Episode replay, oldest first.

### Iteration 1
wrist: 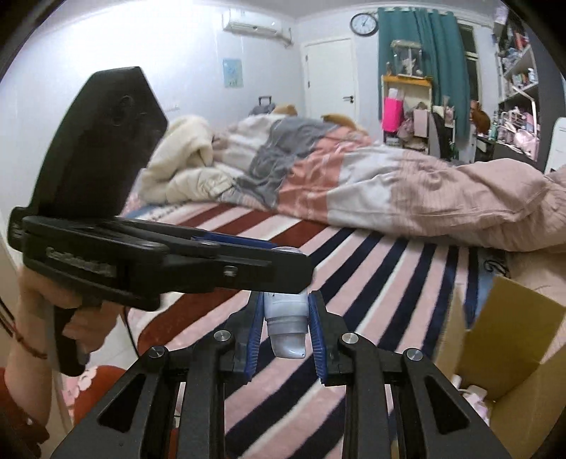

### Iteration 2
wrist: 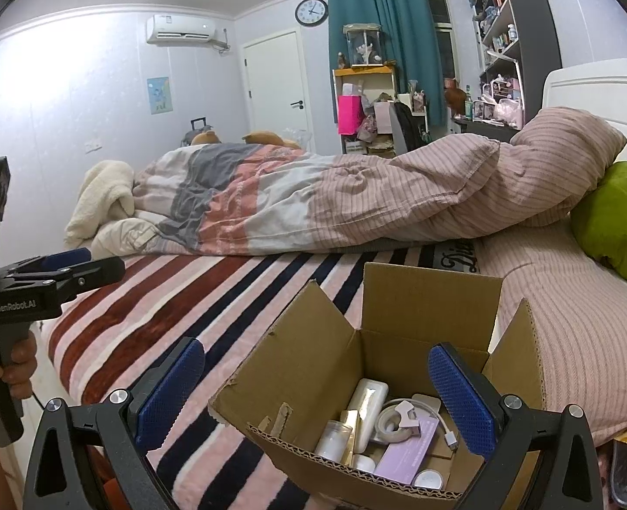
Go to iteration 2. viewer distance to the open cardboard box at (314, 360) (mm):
207
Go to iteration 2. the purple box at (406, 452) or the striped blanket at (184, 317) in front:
purple box
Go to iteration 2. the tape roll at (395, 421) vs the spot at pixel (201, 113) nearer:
tape roll at (395, 421)
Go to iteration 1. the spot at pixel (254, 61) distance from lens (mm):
2101
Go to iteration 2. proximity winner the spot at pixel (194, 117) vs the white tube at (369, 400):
white tube at (369, 400)
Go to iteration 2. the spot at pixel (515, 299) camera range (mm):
318
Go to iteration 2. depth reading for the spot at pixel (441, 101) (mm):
2127
